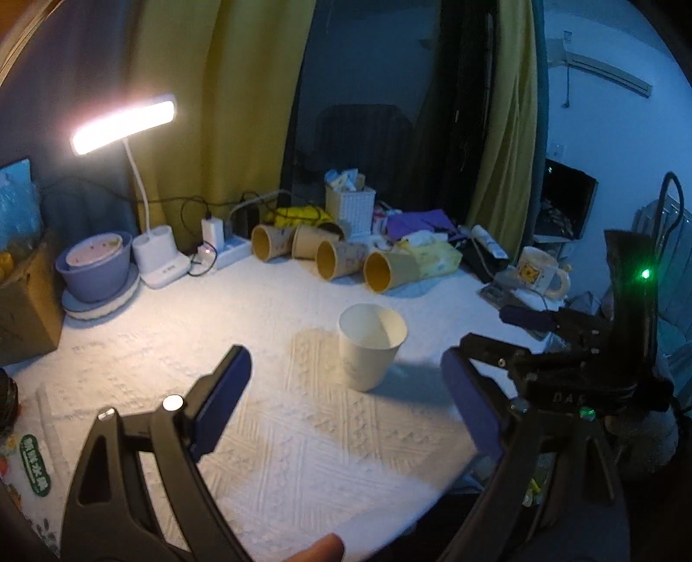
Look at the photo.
The depth of the spot at 310,394 is 27.2 centimeters.
Depth-wise, of the spot at 511,435 and the spot at 210,168, the nearer is the spot at 511,435.
The camera sees the spot at 527,384 at a depth of 10.9 centimeters.
Looking through the camera, the spot at 213,271 is about 46.0 centimeters away.
By my estimate, the spot at 419,480 is 19.0 centimeters from the camera.
The spot at 374,65 is at a depth of 70.3 centimeters.
